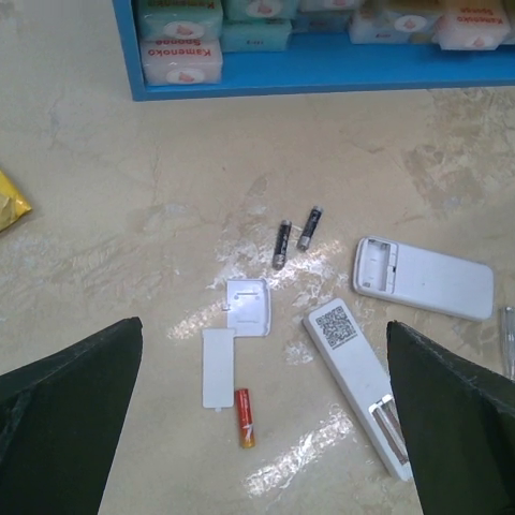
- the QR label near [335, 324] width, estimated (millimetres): 24
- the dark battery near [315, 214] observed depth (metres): 0.384
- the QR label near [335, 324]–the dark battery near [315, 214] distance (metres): 0.105
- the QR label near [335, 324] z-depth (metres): 0.341
